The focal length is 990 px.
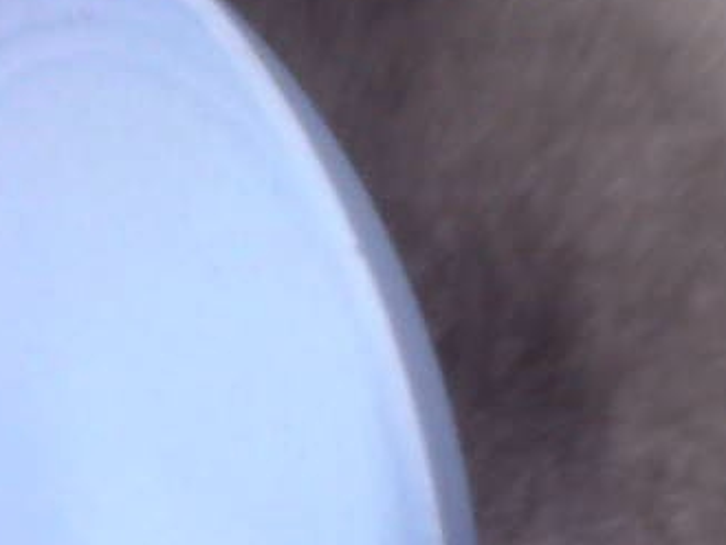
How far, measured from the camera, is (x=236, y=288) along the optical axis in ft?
0.483

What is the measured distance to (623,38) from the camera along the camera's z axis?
0.171 m

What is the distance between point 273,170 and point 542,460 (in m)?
0.072

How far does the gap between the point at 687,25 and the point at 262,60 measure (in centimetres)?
9.3

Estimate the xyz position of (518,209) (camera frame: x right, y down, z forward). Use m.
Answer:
(0.028, -0.011, 0.177)

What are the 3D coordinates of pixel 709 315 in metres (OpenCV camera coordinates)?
(0.056, 0.007, 0.158)

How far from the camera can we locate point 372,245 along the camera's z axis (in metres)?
0.096

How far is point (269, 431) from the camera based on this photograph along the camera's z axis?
0.480 ft

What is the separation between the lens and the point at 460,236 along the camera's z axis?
182 millimetres

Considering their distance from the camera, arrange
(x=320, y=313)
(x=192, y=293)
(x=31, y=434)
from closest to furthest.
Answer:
(x=320, y=313), (x=192, y=293), (x=31, y=434)

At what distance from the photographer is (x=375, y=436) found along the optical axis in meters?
0.128

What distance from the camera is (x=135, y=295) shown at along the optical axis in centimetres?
16.8

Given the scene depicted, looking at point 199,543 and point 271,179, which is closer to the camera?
point 271,179

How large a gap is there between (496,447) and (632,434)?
0.025m

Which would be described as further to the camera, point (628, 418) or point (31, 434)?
point (31, 434)

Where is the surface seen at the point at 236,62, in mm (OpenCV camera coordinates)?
(-12, -20, 101)

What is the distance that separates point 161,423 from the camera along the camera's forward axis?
168mm

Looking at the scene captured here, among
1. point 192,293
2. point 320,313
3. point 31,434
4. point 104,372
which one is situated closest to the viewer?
point 320,313

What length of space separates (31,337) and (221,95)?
78 millimetres

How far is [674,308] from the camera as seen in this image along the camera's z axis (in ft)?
0.528

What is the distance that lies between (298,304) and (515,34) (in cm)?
7.5

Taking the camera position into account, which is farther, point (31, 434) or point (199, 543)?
point (31, 434)

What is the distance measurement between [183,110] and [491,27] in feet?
0.212
